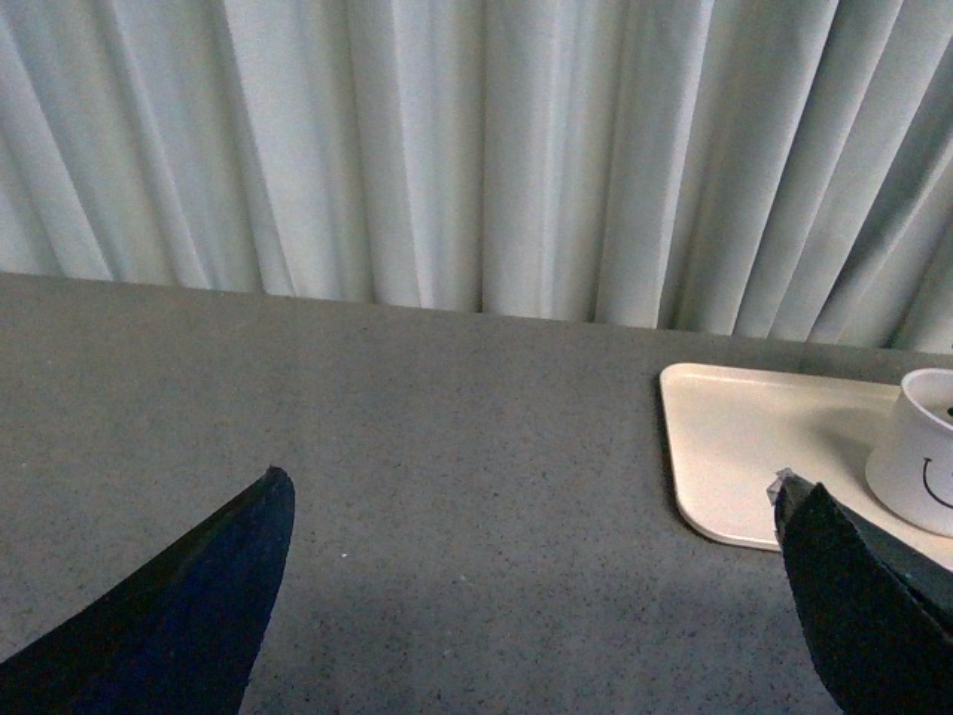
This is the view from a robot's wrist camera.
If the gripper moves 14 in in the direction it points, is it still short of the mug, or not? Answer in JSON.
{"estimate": false}

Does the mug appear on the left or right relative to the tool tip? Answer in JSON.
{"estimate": "right"}

